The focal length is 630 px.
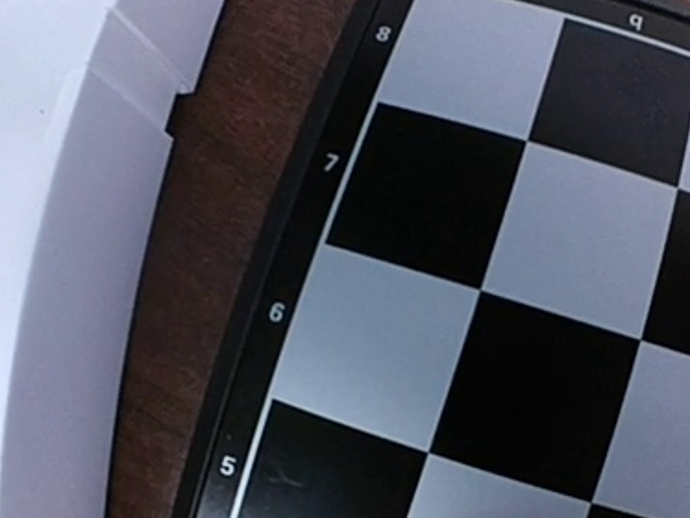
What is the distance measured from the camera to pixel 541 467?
105 mm

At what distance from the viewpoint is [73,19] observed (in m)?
0.171

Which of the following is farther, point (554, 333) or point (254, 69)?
point (254, 69)

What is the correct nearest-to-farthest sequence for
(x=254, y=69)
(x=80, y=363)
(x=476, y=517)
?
(x=476, y=517), (x=80, y=363), (x=254, y=69)

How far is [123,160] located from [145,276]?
30mm

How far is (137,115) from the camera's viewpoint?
5.38 inches

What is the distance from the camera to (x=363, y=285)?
120 millimetres

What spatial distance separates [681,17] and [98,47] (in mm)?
125

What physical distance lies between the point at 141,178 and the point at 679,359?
12.2 cm

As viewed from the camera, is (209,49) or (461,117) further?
(209,49)

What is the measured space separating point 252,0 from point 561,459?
0.137 metres

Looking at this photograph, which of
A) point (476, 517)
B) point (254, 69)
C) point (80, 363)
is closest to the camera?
point (476, 517)

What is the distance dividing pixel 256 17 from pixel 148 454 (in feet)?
0.371

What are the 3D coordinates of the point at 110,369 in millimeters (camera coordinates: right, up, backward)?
(-54, -24, -137)

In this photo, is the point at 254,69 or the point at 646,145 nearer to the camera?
the point at 646,145

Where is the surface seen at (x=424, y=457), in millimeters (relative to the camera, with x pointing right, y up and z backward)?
(14, -36, -110)

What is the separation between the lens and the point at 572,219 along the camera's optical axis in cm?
11.4

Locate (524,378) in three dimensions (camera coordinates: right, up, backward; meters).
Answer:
(0.032, -0.022, -0.109)

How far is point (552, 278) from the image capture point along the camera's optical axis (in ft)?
0.368

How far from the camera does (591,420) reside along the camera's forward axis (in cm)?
10.5

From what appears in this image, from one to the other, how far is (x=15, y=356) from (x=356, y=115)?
8.2 centimetres

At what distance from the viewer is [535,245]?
11.4cm

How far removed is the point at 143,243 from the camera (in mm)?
146
